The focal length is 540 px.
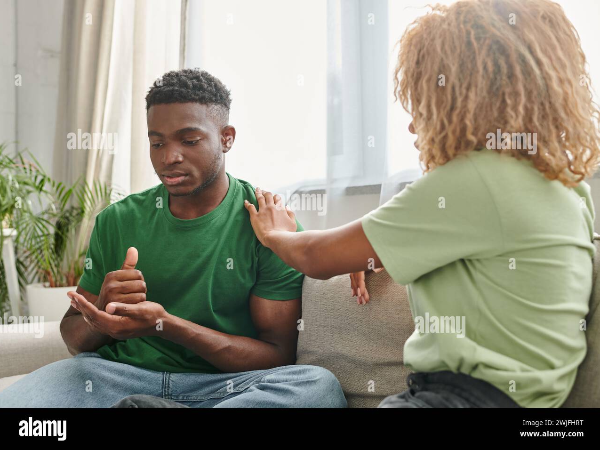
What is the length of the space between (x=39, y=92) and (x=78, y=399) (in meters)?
3.03

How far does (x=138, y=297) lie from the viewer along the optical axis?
120 centimetres

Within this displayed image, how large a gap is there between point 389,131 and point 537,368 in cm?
110

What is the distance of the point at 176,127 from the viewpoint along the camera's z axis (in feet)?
4.52

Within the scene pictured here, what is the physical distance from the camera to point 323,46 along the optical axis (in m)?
2.13

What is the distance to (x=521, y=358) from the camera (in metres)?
0.89

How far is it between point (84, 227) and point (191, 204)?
4.91ft

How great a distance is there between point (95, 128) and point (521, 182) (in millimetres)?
2389

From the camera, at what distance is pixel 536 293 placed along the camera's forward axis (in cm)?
89

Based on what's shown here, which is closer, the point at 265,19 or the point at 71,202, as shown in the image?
the point at 265,19

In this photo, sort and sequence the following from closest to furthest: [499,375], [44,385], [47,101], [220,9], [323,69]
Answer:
[499,375] < [44,385] < [323,69] < [220,9] < [47,101]

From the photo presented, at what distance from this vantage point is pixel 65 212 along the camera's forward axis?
2.76 m

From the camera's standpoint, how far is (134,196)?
155 cm

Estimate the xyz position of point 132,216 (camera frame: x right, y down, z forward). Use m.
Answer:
(-0.46, -0.02, 1.49)

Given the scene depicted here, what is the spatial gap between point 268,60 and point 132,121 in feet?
2.54

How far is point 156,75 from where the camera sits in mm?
2656

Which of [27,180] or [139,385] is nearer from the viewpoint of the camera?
[139,385]

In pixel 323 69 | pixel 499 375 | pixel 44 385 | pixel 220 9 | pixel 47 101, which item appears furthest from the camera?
pixel 47 101

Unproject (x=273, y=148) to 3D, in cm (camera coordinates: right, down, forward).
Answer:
(-11, -33, 231)

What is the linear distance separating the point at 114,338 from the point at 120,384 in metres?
0.14

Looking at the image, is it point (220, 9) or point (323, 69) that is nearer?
point (323, 69)

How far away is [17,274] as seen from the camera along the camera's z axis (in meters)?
2.92

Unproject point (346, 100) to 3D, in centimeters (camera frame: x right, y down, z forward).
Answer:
(17, -45, 198)
